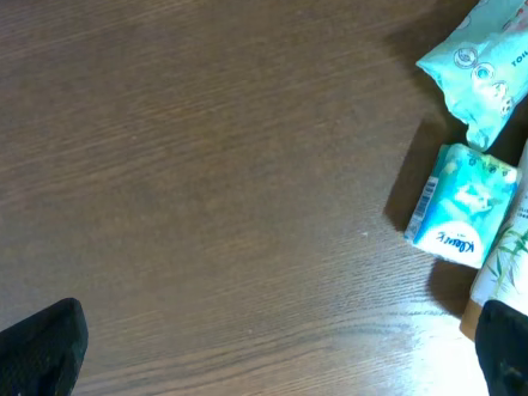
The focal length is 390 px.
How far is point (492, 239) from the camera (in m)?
0.27
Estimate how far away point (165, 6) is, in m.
0.27
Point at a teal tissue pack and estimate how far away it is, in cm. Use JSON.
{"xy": [469, 188], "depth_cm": 26.1}
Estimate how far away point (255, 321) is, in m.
0.30
